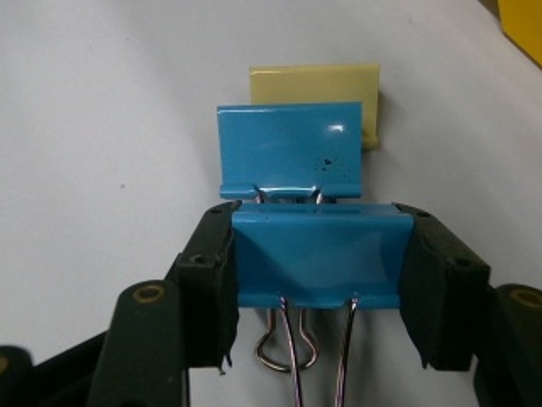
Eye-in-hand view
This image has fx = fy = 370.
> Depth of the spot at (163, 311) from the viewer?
~5.7 cm
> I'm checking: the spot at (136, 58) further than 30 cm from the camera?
nope
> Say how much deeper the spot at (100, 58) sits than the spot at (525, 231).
~4.0 cm
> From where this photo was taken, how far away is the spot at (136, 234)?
~12.5 cm
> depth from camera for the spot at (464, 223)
~11.4 cm
